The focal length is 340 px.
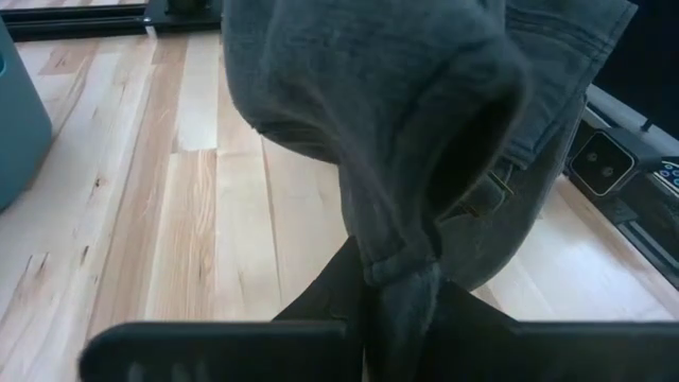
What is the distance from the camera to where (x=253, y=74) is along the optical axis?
0.08 meters

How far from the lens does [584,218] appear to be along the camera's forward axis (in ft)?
0.94

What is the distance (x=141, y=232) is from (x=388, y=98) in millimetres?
266

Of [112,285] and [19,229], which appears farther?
[19,229]

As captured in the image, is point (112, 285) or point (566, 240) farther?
point (566, 240)

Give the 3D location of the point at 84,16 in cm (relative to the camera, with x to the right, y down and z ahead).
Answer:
(-39.1, -27.0, 51.6)

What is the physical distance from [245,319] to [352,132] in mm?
191

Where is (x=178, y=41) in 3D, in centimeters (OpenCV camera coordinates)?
(-24.1, -22.6, 50.4)

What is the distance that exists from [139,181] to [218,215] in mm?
88

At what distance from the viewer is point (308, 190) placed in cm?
30.3

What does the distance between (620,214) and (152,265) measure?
372 millimetres

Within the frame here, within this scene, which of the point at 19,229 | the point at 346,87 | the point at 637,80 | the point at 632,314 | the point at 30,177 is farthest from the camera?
the point at 637,80

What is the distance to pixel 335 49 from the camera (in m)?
0.06

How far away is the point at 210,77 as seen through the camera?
43.3cm

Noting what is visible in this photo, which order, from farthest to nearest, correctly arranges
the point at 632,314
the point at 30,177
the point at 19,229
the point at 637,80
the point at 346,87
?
the point at 637,80
the point at 30,177
the point at 19,229
the point at 632,314
the point at 346,87

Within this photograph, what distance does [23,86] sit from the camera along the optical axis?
0.980 feet

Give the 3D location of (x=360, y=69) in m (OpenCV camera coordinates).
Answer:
(0.003, -0.023, 0.063)

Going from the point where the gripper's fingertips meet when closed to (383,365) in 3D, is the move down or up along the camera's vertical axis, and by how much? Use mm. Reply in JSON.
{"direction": "down", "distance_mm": 19}

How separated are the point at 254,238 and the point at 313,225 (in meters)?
0.05

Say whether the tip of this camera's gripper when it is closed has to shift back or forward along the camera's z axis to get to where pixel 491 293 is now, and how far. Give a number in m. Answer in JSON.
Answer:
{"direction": "forward", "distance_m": 0.129}

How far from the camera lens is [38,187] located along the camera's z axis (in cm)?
29.5

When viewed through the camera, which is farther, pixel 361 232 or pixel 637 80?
pixel 637 80

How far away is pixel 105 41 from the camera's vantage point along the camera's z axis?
19.68 inches

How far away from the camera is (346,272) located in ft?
0.26

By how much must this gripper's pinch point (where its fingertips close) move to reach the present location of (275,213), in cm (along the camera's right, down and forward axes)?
(-6.5, -0.3, 17.4)

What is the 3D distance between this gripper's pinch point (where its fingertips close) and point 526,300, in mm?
180

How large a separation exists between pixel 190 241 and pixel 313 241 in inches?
3.69
